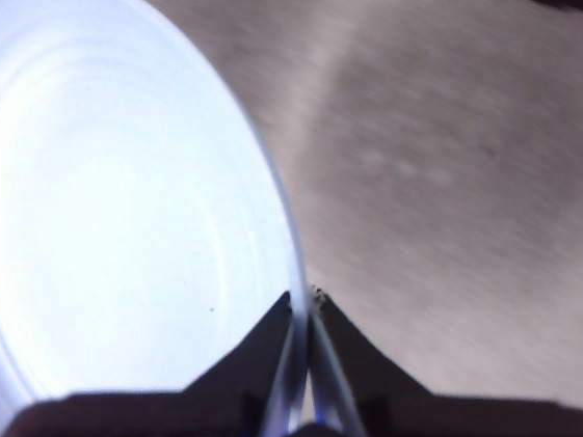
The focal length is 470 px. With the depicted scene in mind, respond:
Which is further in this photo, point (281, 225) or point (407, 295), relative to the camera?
point (407, 295)

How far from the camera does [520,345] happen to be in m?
0.303

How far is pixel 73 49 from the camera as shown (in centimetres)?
16.6

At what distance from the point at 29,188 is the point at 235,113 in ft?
0.341

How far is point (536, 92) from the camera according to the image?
0.998 feet

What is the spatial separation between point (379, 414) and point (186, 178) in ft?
0.384

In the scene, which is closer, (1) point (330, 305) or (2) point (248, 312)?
(1) point (330, 305)

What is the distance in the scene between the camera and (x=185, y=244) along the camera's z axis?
0.553ft

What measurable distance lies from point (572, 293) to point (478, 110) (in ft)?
0.440

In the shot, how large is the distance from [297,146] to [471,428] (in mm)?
333

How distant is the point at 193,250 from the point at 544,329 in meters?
0.243

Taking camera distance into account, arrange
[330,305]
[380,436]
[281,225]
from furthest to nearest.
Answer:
1. [281,225]
2. [330,305]
3. [380,436]

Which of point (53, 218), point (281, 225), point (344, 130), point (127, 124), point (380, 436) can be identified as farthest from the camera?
point (344, 130)

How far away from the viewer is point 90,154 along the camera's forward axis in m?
0.178

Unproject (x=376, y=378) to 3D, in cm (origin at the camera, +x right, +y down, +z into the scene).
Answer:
(1.6, 2.9, 8.5)

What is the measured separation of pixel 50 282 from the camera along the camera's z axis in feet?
0.660

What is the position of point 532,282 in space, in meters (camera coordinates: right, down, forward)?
(0.157, 0.042, 0.301)

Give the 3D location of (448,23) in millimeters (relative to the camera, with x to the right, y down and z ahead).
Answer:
(112, -140, 330)

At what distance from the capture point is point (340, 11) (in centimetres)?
36.4

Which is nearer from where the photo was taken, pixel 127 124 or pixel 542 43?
pixel 127 124

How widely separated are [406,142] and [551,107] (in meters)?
0.095

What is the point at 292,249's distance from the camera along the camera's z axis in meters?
0.134

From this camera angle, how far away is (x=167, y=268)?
0.570 feet
